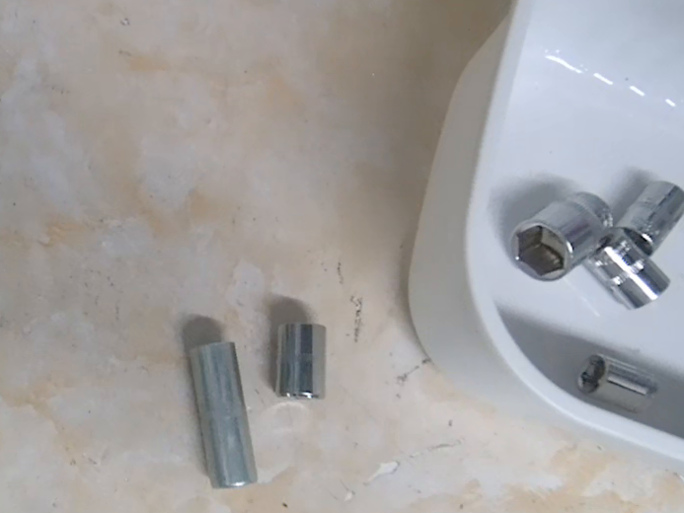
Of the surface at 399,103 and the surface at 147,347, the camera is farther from the surface at 399,103.
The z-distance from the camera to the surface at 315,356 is 243 mm.
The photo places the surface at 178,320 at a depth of 243 mm.
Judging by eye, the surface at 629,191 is 316 mm from the camera.
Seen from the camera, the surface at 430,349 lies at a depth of 264 mm.
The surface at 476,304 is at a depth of 214 mm.
